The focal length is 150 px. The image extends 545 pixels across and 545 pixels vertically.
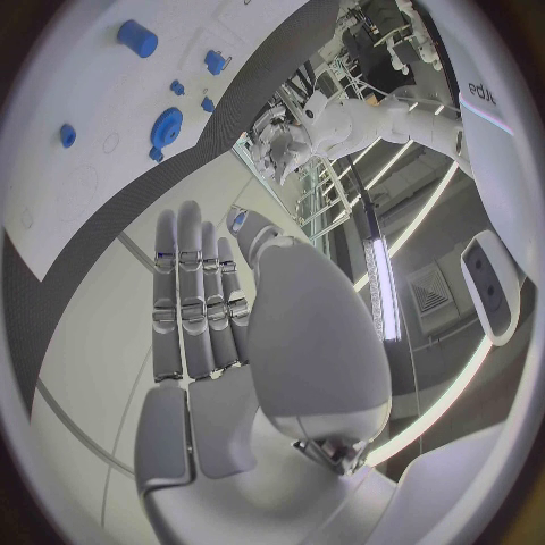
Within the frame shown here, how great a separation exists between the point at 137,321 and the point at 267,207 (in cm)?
141.9

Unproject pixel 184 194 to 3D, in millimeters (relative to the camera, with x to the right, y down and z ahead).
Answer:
(-723, -545, 1163)

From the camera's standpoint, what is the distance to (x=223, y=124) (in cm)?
38.1

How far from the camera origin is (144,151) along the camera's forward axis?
17.3 centimetres

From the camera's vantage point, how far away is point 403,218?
237.2cm

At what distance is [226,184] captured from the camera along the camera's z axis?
131.9 cm

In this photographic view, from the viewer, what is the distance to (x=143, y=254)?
1.03 m

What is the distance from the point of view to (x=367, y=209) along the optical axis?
649mm

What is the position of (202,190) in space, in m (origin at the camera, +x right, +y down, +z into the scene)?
(-0.581, -0.592, 1.233)

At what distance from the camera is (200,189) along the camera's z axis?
1.22 meters

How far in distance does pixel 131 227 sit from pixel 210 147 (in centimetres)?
108.4

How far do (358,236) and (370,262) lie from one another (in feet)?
8.55

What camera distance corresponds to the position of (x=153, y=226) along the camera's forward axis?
1065 mm

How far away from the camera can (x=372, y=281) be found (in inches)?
22.98

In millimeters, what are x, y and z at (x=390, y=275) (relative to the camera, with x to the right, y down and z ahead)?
(526, 9, 540)

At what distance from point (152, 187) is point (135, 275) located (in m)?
0.99

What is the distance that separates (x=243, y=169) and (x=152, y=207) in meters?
0.87

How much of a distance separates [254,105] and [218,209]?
966mm
